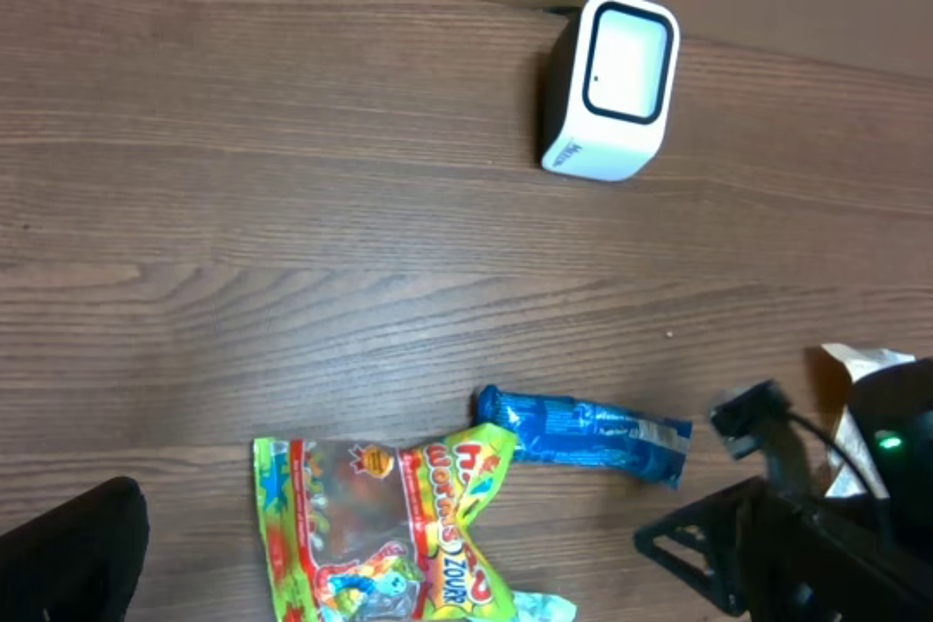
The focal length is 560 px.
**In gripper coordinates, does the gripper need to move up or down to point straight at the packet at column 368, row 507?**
The gripper should go down.

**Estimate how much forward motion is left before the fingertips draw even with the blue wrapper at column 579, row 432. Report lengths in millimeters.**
266 millimeters or so.

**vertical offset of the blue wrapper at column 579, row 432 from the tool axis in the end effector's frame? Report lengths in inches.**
Go 7.6 inches down.

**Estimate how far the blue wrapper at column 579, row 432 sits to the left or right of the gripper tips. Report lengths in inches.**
It's 4.3 inches to the right.

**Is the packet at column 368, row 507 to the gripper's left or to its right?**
Left.

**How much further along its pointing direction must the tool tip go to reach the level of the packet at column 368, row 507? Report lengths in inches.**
Approx. 7.9 inches.

